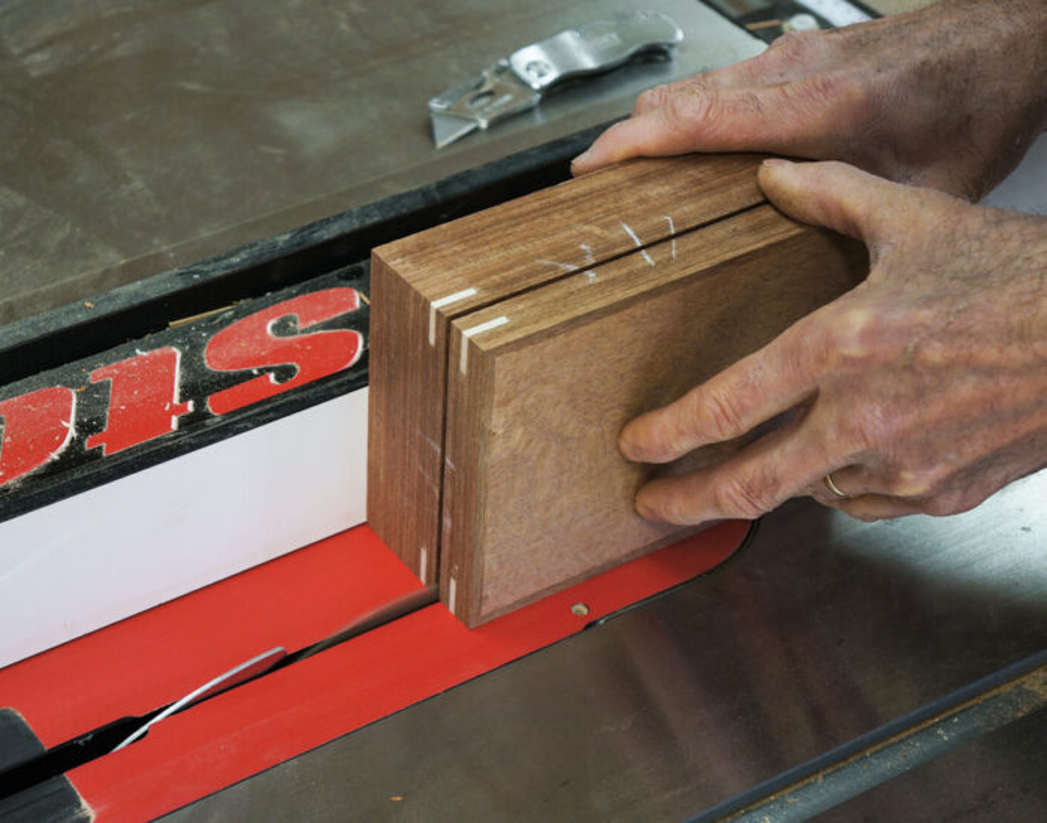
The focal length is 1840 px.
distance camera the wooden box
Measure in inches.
23.5

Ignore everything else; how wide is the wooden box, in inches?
6.9

